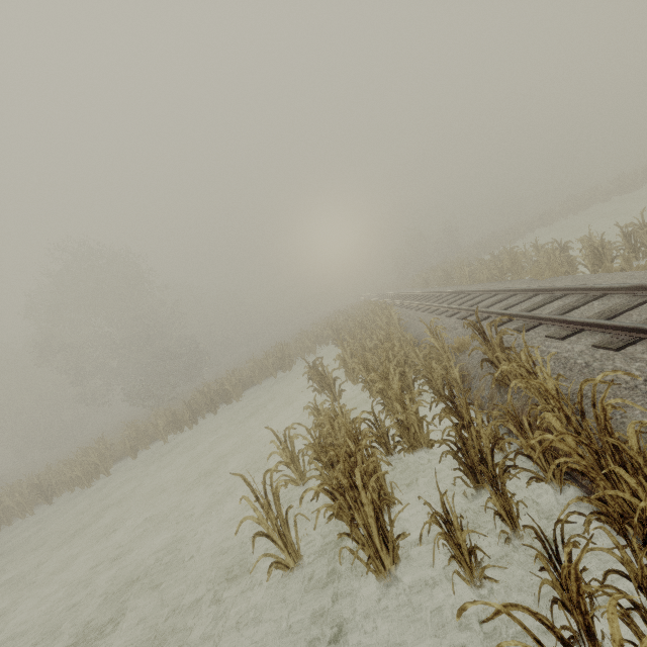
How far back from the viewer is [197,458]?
1338 centimetres

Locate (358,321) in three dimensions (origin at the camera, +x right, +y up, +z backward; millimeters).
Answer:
(1951, 85, -18094)

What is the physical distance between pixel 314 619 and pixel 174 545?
4964 millimetres

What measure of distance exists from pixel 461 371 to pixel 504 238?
32708mm

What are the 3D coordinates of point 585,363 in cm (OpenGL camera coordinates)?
(423, -64, -521)

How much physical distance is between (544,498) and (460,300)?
11093 millimetres

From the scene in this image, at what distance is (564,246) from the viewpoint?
13.5 m

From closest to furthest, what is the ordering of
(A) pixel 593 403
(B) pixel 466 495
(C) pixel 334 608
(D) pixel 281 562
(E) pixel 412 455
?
(A) pixel 593 403
(C) pixel 334 608
(D) pixel 281 562
(B) pixel 466 495
(E) pixel 412 455

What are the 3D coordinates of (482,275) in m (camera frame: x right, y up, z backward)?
(8.76, 2.64, -17.80)

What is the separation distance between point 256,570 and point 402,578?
9.05ft

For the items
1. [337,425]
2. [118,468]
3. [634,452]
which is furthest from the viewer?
[118,468]

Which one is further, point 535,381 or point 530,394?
point 530,394

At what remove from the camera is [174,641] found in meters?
4.96

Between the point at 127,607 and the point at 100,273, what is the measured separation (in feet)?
112

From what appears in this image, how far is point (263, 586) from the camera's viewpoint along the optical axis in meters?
5.20

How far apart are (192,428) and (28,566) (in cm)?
865

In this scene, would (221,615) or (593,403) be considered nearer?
(593,403)

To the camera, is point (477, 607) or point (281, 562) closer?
point (477, 607)

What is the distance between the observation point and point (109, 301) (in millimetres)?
31875

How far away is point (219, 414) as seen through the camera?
63.8ft

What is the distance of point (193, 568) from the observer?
646 centimetres

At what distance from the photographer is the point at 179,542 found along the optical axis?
7.66 meters
